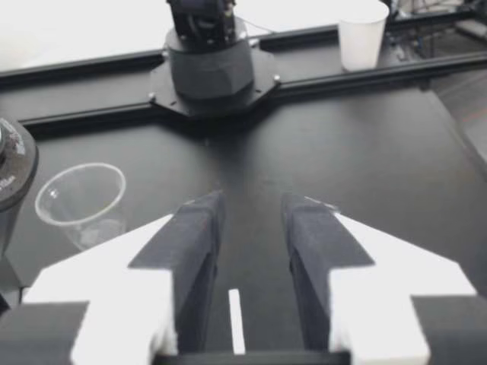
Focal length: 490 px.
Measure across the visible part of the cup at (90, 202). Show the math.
Physical span ≈ 8.4 cm
Edge pixels: (45, 222), (126, 188)
Apparent span = √((126 − 45)² + (222 − 188)²) = 88 px
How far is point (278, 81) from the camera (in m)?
0.71
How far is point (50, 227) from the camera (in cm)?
56.2
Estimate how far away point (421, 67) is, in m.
0.74
